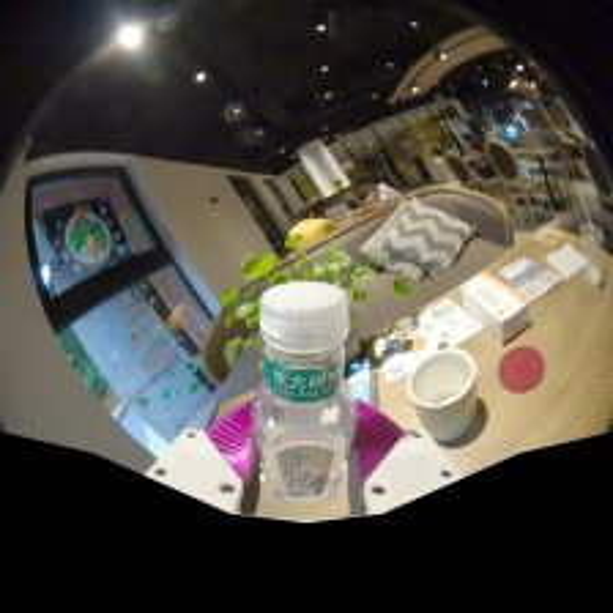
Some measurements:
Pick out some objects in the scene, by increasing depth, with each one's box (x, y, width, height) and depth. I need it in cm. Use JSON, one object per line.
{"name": "white cup", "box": [408, 350, 68, 91], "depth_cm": 27.5}
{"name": "white tissue box", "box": [460, 274, 71, 68], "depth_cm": 30.8}
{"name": "gray sofa", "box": [203, 186, 311, 219], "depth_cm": 85.4}
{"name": "zigzag patterned pillow", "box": [380, 203, 93, 73], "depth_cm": 103.1}
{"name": "wooden chair", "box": [203, 312, 49, 71], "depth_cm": 131.6}
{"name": "yellow cushion", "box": [287, 219, 50, 30], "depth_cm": 202.8}
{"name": "wooden chair", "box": [424, 159, 25, 27], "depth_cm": 287.2}

